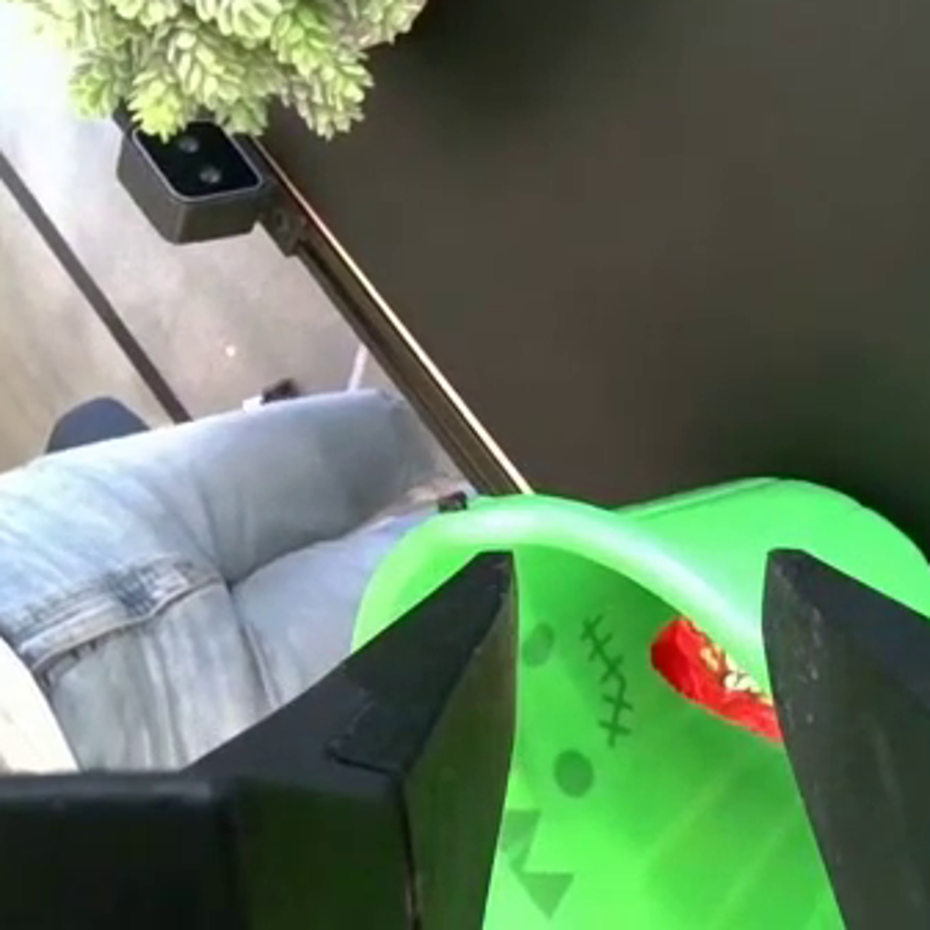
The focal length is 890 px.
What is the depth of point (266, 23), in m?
0.228
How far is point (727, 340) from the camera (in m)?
0.299
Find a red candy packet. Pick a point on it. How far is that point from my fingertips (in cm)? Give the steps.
Where the fingertips would meet: pixel (655, 584), depth ≈ 10.9 cm
Red candy packet: pixel (677, 652), depth ≈ 27.3 cm
Forward = object depth - fingertip depth = 27.3 - 10.9 = 16.4 cm
Right of the fingertips ≈ 2.3 cm
Down from the fingertips ≈ 4.9 cm
Straight-line distance = √(forward² + right² + down²) = √(16.4² + 2.3² + 4.9²) = 17.3 cm
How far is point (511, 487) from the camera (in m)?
0.377
